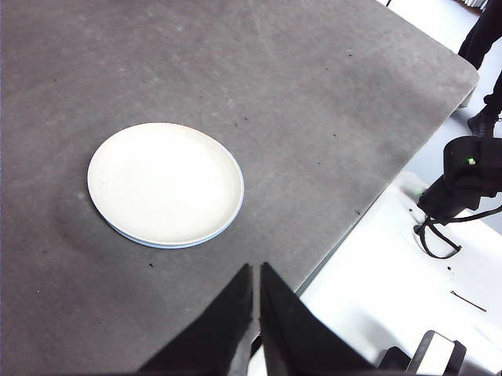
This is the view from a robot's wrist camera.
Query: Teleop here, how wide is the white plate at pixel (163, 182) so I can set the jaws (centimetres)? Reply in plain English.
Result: I'd put it at 20.9 centimetres.
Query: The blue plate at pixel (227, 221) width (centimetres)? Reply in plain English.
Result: I'd say 21.0 centimetres.
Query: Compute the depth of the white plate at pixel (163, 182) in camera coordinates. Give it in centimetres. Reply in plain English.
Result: It's 51.4 centimetres away.
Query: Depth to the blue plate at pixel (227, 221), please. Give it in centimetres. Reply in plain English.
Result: Close to 49.0 centimetres.
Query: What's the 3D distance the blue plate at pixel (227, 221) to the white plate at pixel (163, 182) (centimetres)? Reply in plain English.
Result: Close to 11.1 centimetres.
